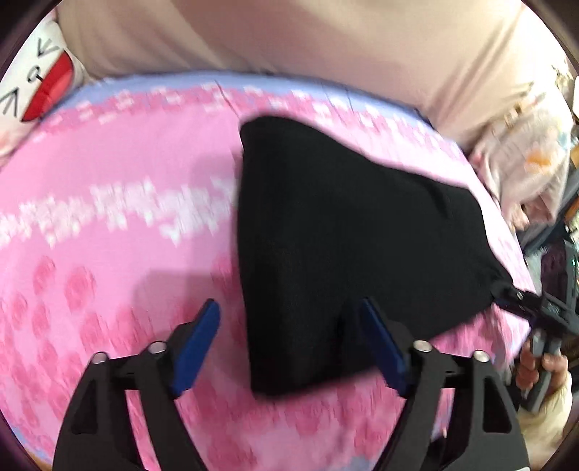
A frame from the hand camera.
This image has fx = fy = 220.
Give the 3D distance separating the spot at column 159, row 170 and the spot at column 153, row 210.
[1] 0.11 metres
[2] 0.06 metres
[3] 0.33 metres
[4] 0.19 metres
2
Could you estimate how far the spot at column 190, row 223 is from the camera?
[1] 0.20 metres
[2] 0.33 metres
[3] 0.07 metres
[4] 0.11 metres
1
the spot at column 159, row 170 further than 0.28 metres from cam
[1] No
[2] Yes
1
